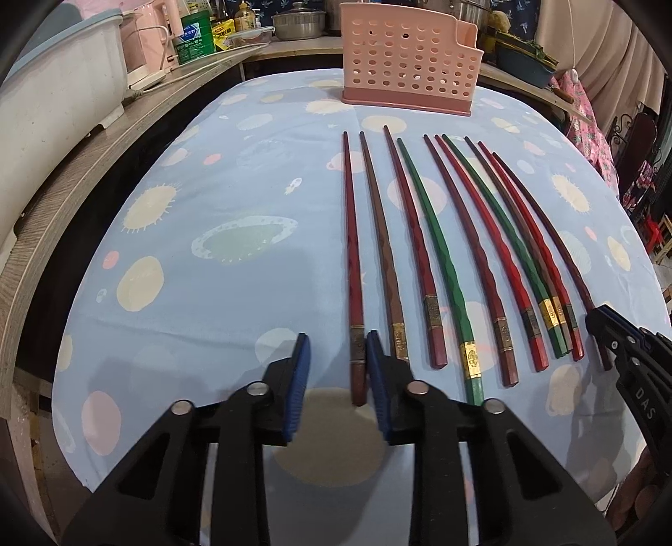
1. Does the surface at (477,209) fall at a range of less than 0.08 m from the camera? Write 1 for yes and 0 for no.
0
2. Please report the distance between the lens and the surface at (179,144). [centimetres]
25.4 cm
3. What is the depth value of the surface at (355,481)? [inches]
3.5 in
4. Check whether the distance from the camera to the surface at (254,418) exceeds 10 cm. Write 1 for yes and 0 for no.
0
